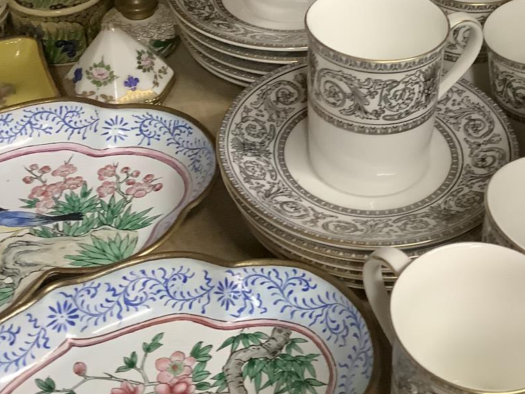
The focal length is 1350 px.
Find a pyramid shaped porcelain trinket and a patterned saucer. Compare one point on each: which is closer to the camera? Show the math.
Pyramid shaped porcelain trinket: at (120, 71), depth ≈ 78.1 cm
Patterned saucer: at (341, 215), depth ≈ 68.0 cm
Compare the depths: 68.0 < 78.1
Closer to the camera: patterned saucer
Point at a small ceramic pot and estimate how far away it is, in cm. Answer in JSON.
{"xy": [59, 8], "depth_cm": 80.7}
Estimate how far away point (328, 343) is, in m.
0.65
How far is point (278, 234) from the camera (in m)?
0.67
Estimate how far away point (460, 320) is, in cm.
62.5
